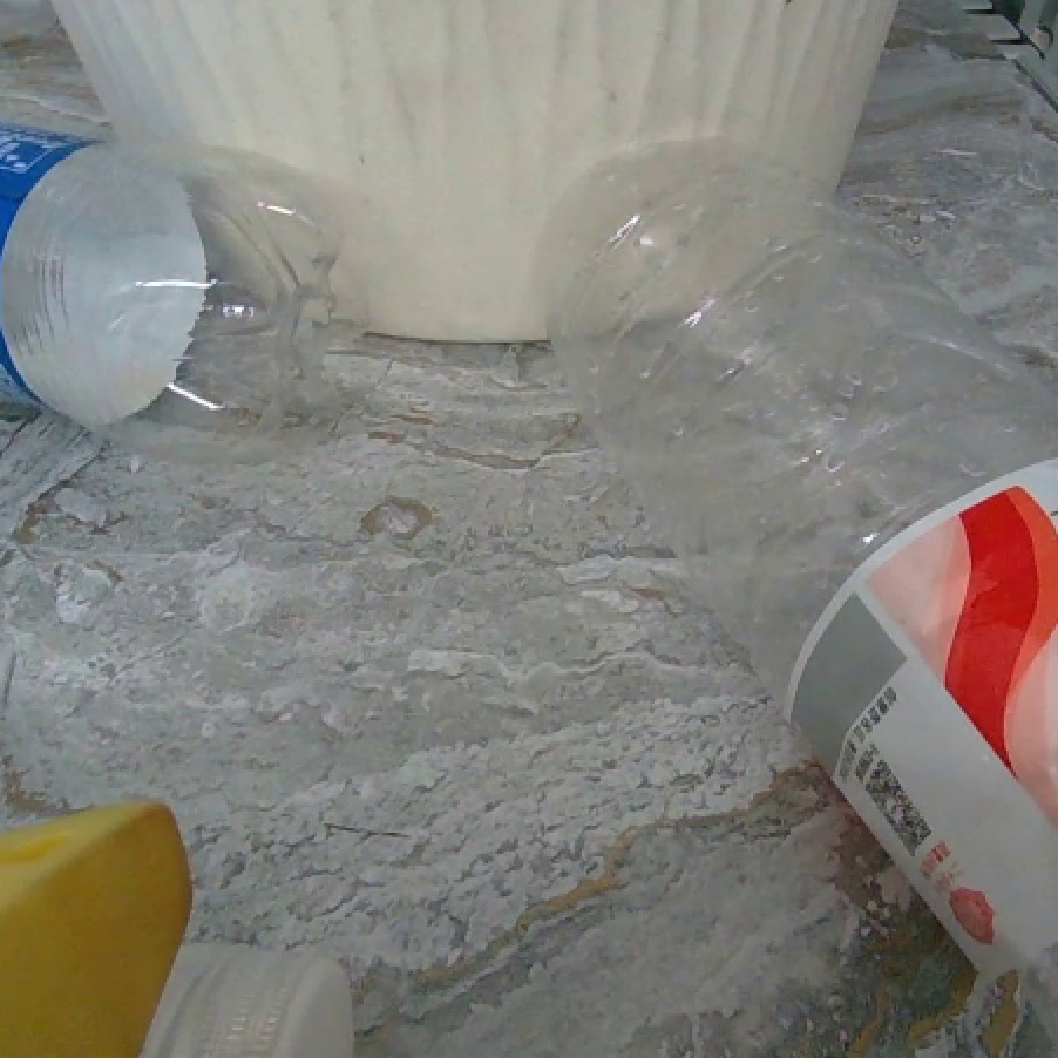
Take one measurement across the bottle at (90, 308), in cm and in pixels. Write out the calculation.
Real size ≈ 5.4 cm
Edges: (74, 419), (115, 145)
Size in pixels = √((115 − 74)² + (419 − 145)²) = 277 px
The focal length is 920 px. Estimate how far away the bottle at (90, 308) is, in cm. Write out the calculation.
Distance = focal length × real size / size in pixels = 920 × 5.4 / 277 = 17.9 cm
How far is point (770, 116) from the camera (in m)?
0.18
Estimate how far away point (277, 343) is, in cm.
20.0
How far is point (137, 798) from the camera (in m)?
0.15
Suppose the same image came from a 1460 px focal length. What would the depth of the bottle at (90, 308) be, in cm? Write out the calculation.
Distance = focal length × real size / size in pixels = 1460 × 5.4 / 277 = 28.5 cm
